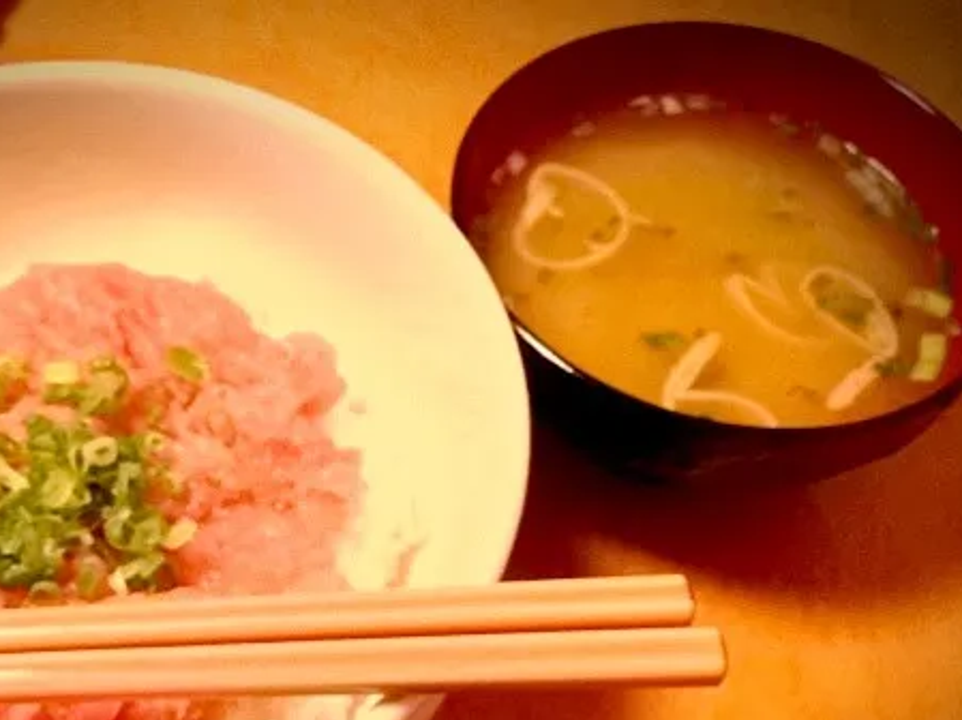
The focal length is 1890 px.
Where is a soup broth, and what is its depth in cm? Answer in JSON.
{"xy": [723, 268], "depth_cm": 40.0}
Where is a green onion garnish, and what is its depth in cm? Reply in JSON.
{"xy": [37, 491], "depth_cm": 33.3}
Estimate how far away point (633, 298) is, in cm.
39.5
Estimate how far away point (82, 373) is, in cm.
35.5
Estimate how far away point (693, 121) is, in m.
0.412
